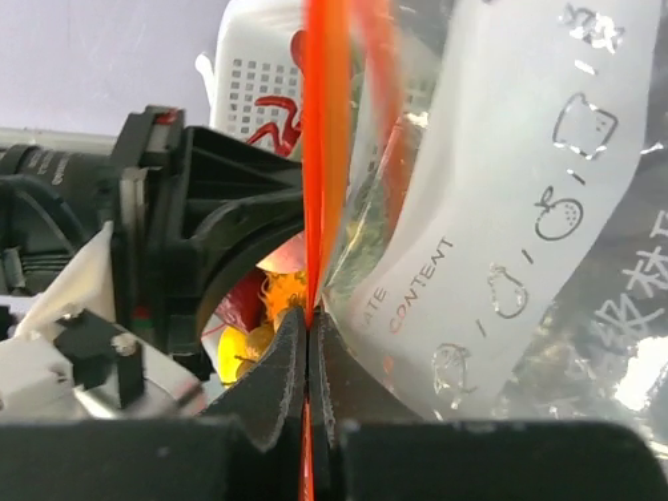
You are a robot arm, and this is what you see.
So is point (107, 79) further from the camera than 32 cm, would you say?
yes
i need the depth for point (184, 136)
22.7 cm
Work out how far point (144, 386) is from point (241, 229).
9.0 cm
